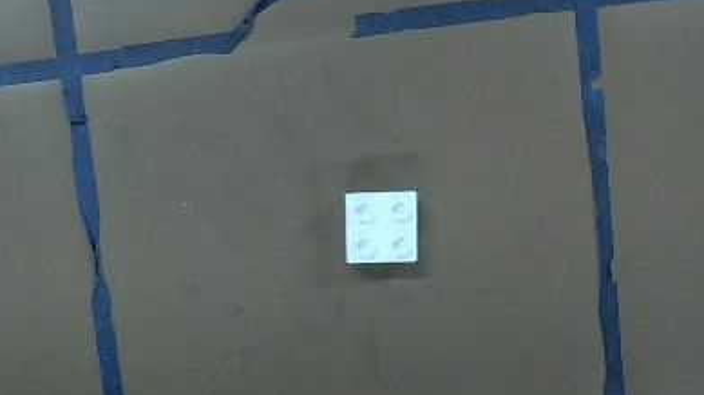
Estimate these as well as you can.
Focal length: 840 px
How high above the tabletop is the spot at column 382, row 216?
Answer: 1.9 centimetres.
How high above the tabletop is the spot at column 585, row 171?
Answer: 0.0 centimetres.
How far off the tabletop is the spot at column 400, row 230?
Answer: 1.9 centimetres.
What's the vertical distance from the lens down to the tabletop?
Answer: 39.8 centimetres.
